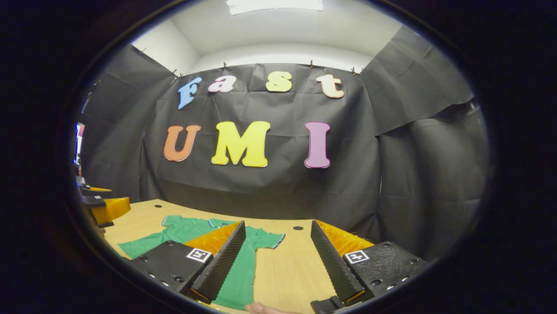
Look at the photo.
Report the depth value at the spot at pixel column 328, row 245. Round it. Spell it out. Nine centimetres
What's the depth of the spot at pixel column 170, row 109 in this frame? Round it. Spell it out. Eighty-five centimetres
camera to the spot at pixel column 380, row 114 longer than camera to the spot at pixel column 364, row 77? Nope
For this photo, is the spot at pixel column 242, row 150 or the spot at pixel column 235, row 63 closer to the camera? The spot at pixel column 242, row 150
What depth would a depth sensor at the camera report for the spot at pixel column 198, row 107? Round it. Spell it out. Eighty-six centimetres
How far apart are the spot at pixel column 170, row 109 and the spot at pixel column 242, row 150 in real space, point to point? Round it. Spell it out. Eighty-three centimetres
